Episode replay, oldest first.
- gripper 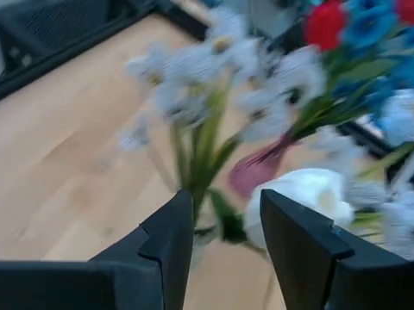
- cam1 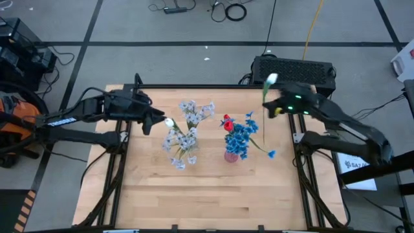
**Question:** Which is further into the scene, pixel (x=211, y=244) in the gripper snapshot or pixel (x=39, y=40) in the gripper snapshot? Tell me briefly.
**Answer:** Farther: pixel (x=39, y=40) in the gripper snapshot

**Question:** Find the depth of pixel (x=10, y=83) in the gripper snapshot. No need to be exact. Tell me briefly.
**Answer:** 423 mm, roughly.

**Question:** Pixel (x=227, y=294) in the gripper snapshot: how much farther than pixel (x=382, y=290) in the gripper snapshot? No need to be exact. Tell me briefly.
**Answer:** 352 mm behind.

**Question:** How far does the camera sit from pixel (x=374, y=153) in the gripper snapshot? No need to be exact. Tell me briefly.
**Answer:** Close to 770 mm.

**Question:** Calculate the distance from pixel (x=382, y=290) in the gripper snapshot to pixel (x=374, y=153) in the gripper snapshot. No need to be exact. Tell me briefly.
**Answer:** Around 843 mm, point to point.

